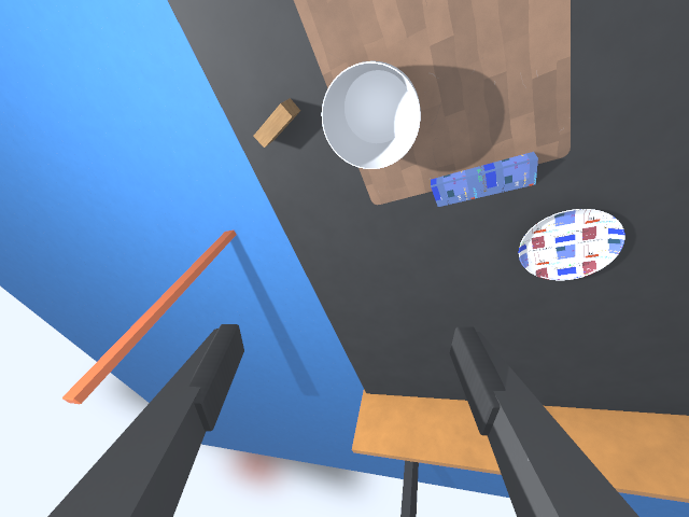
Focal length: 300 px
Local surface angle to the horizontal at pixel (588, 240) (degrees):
0
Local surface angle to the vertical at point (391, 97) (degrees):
90
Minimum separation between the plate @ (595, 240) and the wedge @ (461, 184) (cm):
5.5
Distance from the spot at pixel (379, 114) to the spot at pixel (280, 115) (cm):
14.3
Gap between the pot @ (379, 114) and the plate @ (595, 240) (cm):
24.3
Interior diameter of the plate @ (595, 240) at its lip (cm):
13.8
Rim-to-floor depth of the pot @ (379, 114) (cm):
6.1
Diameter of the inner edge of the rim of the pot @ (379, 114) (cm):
12.3
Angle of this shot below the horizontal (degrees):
49
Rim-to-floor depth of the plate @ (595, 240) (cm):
0.9
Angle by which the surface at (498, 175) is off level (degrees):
25
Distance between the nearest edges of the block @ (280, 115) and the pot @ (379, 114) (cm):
5.8
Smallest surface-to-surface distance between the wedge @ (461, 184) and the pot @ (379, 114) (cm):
7.6
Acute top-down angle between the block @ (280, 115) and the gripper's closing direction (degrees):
43
